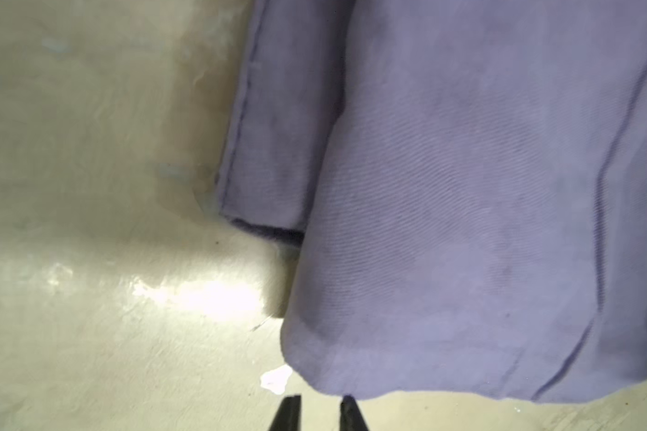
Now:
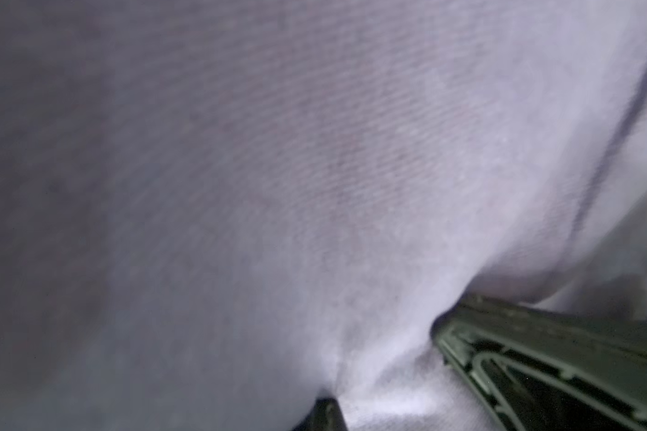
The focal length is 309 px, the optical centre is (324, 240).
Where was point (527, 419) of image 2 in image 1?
moved
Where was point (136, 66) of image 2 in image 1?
out of view
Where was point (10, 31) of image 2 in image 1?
out of view
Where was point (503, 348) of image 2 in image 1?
moved
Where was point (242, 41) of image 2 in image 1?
out of view
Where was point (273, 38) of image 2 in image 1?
out of view
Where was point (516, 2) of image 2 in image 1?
out of view
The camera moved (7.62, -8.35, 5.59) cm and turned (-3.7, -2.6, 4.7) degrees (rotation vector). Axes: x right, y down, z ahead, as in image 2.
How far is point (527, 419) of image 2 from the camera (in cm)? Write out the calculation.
Match in image 1: it moved, so can't triangulate
Depth by eye ~ 10.6 cm
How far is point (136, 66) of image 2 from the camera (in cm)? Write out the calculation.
Match in image 1: out of view, so can't triangulate
Depth by eye ~ 4.6 cm
